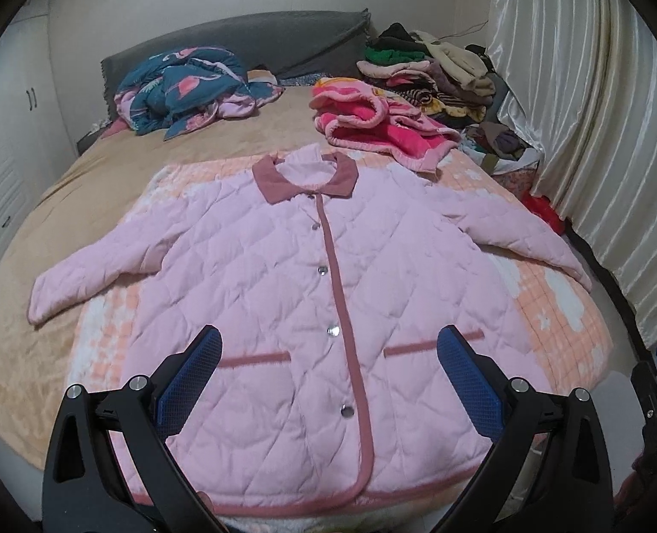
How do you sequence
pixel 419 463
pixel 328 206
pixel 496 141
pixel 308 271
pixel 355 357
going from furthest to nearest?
pixel 496 141, pixel 328 206, pixel 308 271, pixel 355 357, pixel 419 463

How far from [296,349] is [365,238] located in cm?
22.2

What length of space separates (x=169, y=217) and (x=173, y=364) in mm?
476

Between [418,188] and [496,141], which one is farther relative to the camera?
[496,141]

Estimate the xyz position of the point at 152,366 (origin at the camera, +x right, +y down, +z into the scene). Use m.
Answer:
(-0.222, 0.129, 0.260)

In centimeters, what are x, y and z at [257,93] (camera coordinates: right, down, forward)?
(-37.9, -91.2, 113.5)

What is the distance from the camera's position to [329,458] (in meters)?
0.217

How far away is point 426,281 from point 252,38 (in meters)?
2.062

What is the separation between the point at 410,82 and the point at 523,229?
1429 millimetres

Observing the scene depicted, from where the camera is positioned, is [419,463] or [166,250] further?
[166,250]

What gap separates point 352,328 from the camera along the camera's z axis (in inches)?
12.30

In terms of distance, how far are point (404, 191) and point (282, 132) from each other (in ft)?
1.804

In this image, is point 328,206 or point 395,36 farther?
point 395,36

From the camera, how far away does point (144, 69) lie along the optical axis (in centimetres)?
92.8

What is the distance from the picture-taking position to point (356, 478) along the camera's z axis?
19.8 cm

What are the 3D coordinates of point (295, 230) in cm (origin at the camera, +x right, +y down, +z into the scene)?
(-5.7, -6.2, 44.6)

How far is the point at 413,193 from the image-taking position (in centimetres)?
52.1

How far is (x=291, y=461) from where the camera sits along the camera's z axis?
0.209 m

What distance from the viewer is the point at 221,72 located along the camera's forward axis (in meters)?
0.981

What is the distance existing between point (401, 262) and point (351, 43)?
6.575 ft

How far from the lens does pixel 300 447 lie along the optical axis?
0.219m

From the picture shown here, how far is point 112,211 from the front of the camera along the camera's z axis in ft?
1.799

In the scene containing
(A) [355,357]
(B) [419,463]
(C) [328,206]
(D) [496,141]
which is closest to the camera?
(B) [419,463]
